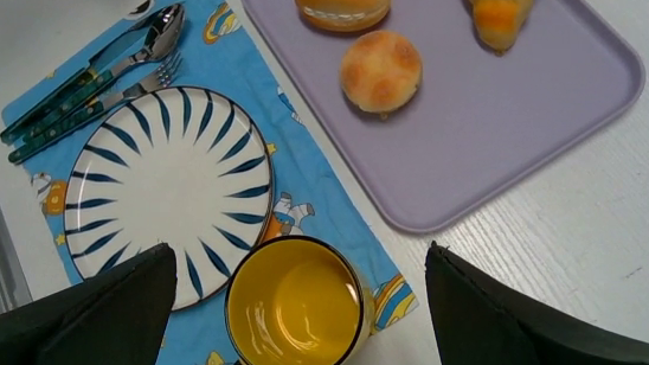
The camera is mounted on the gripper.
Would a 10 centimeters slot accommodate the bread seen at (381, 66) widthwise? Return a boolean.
true
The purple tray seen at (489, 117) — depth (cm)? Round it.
Estimated at 36 centimeters.
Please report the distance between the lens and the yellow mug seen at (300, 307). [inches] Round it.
It's 14 inches away.
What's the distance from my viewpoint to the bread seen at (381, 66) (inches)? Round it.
It's roughly 14 inches from the lens.
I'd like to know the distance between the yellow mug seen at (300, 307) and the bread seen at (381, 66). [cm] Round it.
About 19 centimeters.
